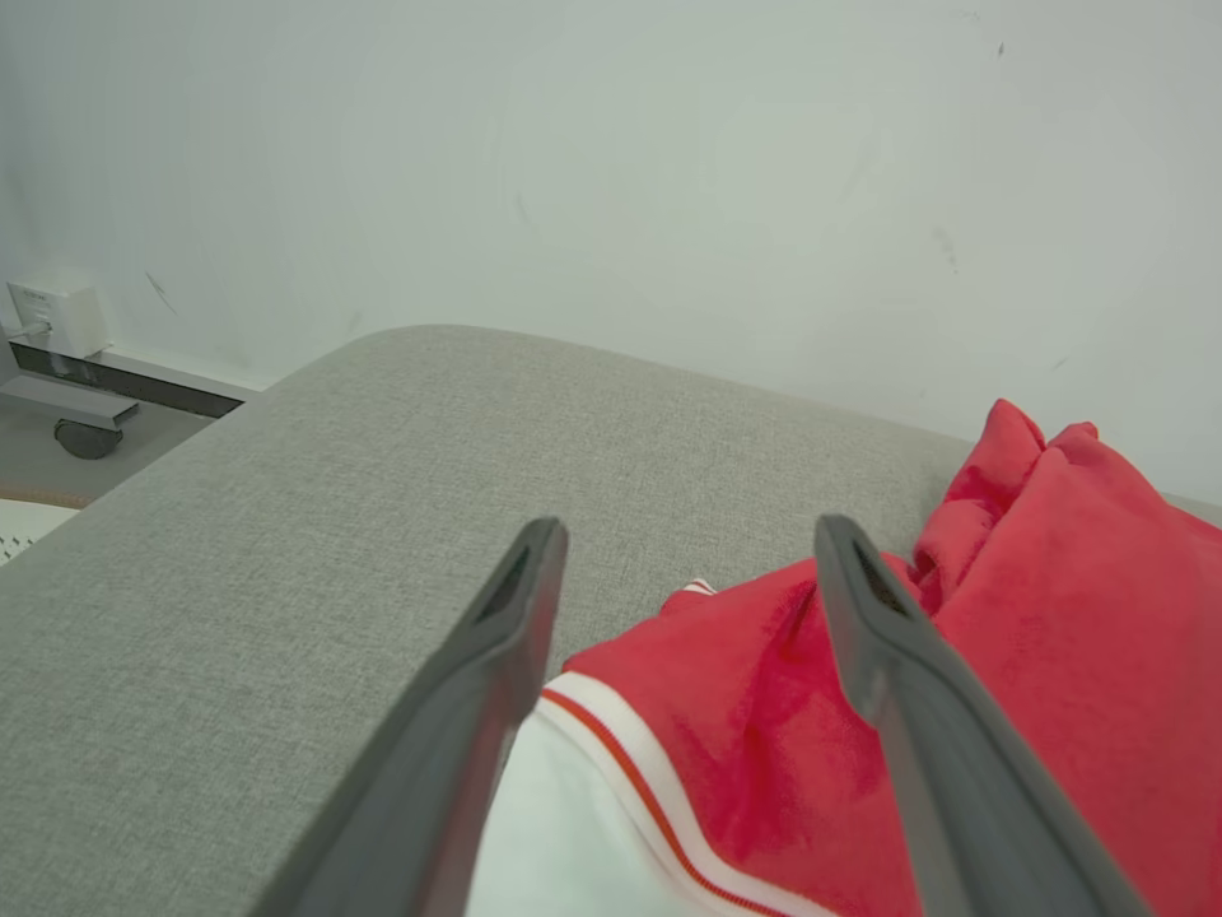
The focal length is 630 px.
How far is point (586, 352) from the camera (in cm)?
44.4
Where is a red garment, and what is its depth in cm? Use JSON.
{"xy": [1067, 555], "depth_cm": 21.1}
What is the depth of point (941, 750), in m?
0.06
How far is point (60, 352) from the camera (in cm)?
79.4
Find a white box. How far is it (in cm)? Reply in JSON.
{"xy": [55, 297], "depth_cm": 74.7}
